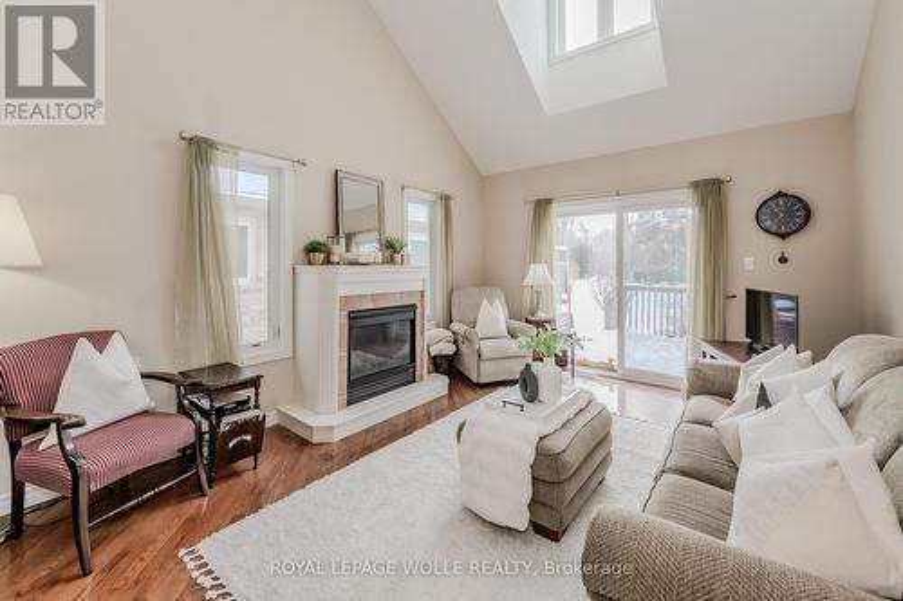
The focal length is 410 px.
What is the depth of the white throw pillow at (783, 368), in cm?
215.0
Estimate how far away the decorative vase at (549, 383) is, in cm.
232.0
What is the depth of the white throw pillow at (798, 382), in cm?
186.0
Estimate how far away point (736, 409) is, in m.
2.007
